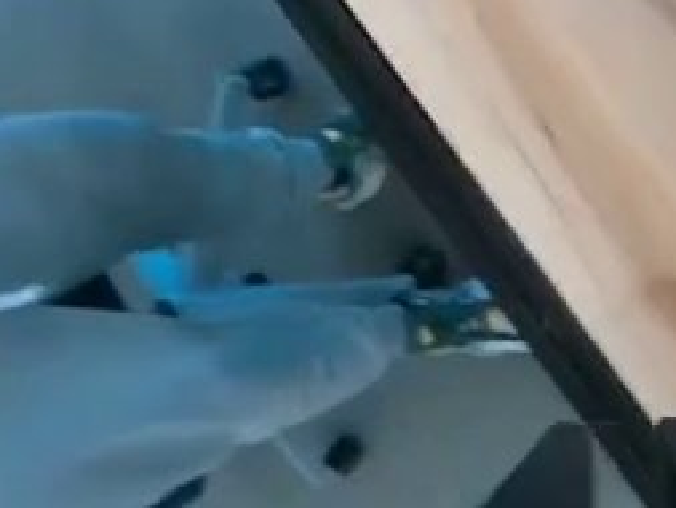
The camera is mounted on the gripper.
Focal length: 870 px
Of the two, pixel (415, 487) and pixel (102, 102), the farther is pixel (102, 102).
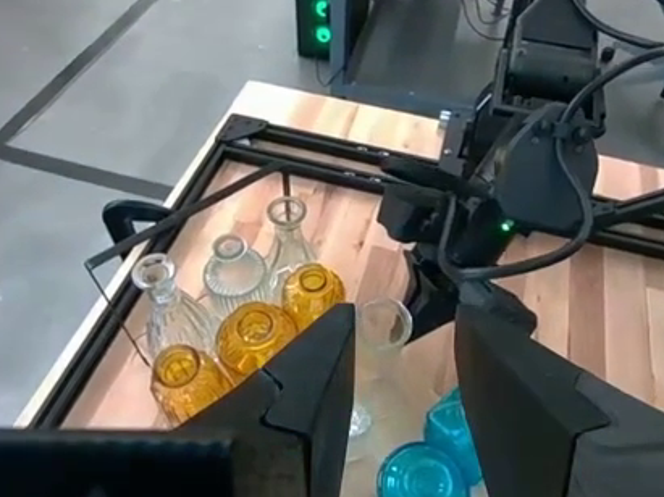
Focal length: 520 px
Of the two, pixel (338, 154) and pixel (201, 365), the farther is pixel (338, 154).
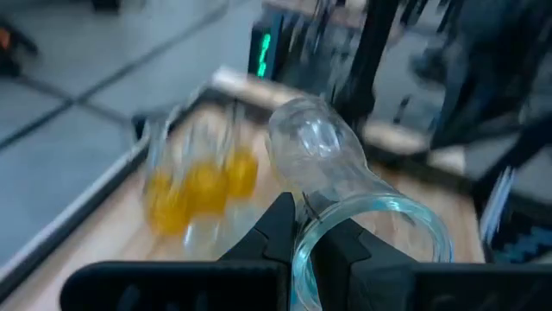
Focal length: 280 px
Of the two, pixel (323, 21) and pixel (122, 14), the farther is pixel (122, 14).
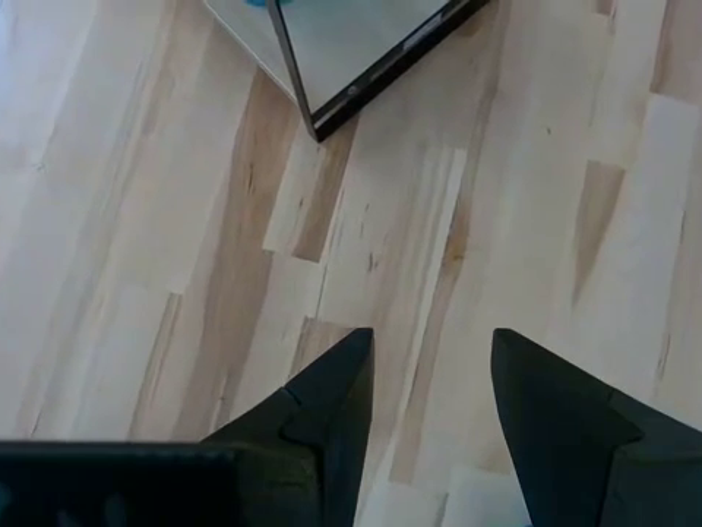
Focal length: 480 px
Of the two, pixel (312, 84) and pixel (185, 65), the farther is pixel (185, 65).
